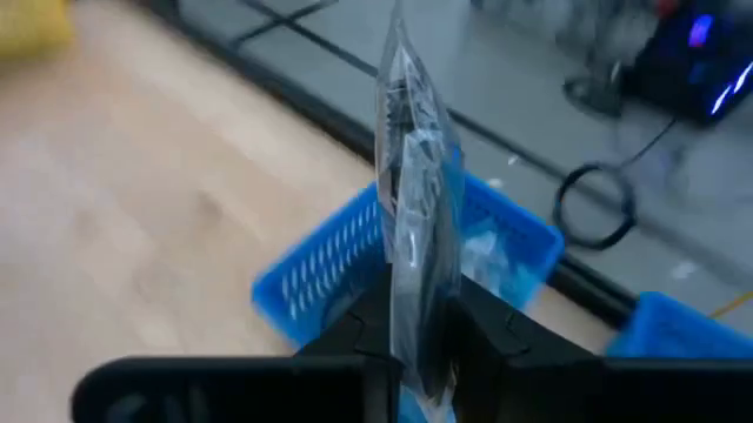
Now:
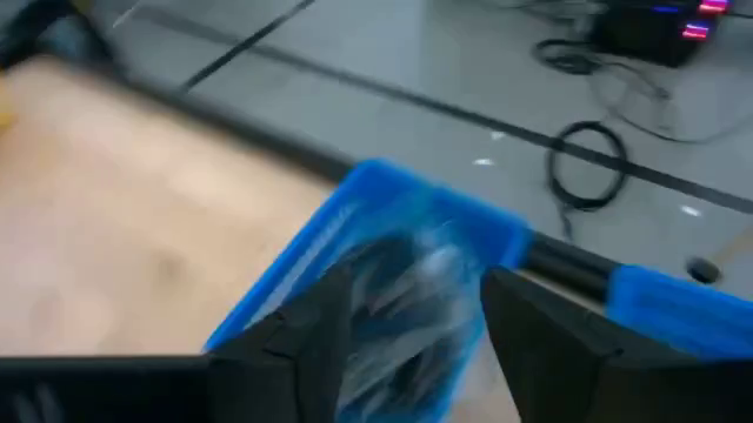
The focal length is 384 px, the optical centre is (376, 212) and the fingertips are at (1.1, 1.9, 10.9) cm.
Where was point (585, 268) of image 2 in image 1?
[608, 292]
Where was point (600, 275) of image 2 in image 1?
[620, 299]
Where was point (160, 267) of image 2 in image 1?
[201, 208]
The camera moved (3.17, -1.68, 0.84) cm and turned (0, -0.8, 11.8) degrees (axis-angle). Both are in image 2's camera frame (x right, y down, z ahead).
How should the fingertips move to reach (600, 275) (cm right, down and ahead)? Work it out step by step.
Same point in image 1: (620, 299)
Lens distortion: small
Corrected for the turn = (620, 299) rotated by (0, 0.8, -11.8) degrees = (640, 247)
Disparity in x = 640 - 600 = 40 px
Pixels from centre = 640 - 376 = 264 px
Depth = (focal length · move right - pixels from centre · move ahead) / disparity = (384 · 3.17 - 264 · 0.84) / 40 = (1217.28 - 221.76) / 40 = 995.52 / 40 = 24.9 cm
Right of the camera ≈ 14.7 cm
Down from the camera ≈ 4.1 cm
Offset = (right, down, depth) - fingertips = (14.7, 4.1, 24.9) - (1.1, 1.9, 10.9) = (13.6, 2.2, 14.0) cm
Is that point where the fingertips would close? no
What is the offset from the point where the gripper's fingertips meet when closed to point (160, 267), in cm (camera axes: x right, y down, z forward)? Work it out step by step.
Same point in image 1: (201, 208)
Lens distortion: small
Corrected for the turn = (201, 208) rotated by (0, 0.8, -11.8) degrees = (210, 243)
Disparity in x = 210 - 160 = 50 px
Pixels from centre = 210 - 376 = -166 px
Depth = (focal length · move right - pixels from centre · move ahead) / disparity = (384 · 3.17 - (-166) · 0.84) / 50 = (1217.28 - (-139.44)) / 50 = 1356.72 / 50 = 27.1 cm
Right of the camera ≈ -15.4 cm
Down from the camera ≈ 3.9 cm
Offset = (right, down, depth) - fingertips = (-15.4, 3.9, 27.1) - (1.1, 1.9, 10.9) = (-16.5, 2.0, 16.2) cm
Is that point where the fingertips would close? no
